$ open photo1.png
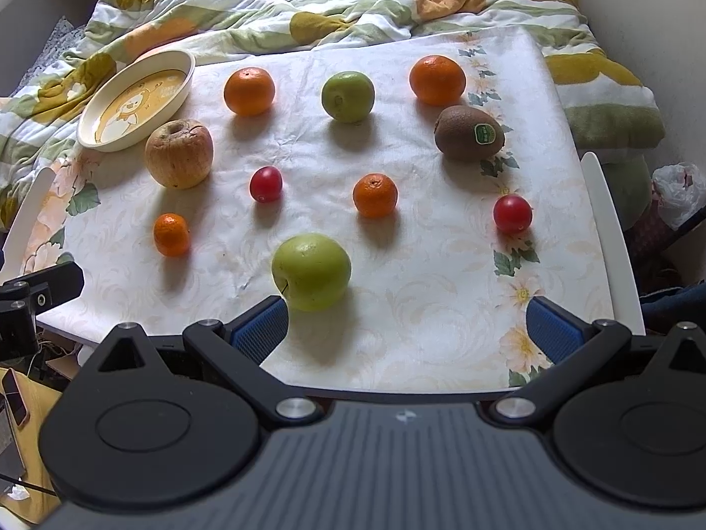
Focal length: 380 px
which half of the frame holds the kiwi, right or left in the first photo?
right
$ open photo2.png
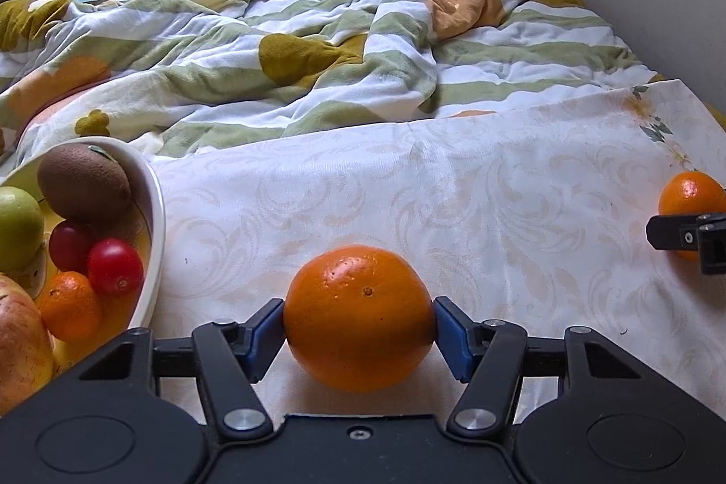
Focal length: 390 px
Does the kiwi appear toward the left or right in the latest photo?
left
